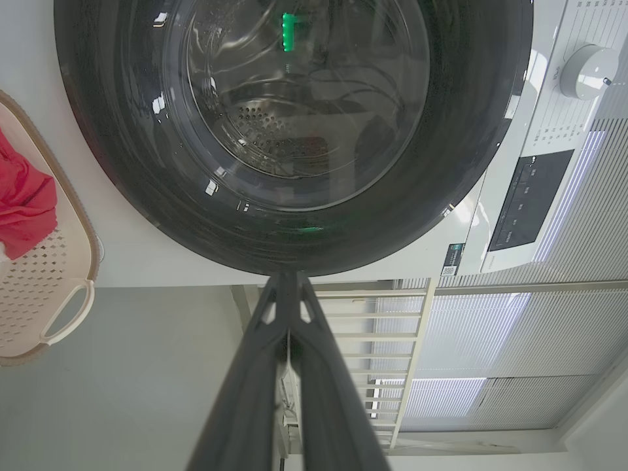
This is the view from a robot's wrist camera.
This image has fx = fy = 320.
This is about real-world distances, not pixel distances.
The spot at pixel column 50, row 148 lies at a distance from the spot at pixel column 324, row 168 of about 363 mm.
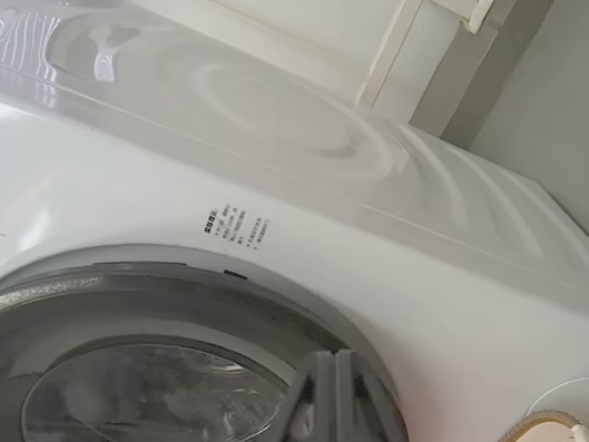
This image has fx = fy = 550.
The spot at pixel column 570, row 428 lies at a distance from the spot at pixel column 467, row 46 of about 900 mm.
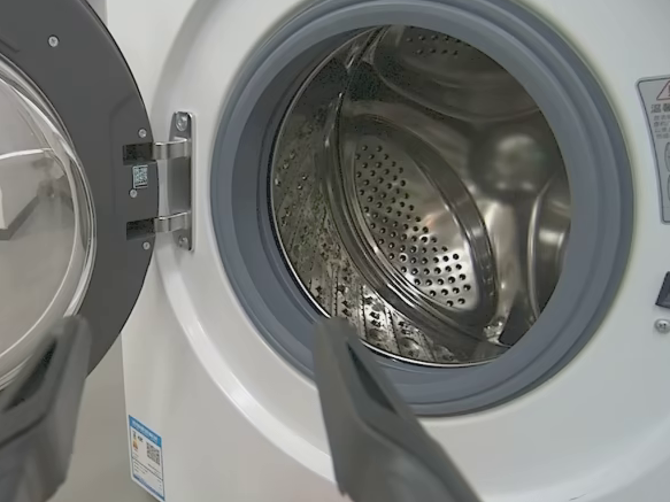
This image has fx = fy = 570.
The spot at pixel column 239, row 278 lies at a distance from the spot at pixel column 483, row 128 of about 365 mm.
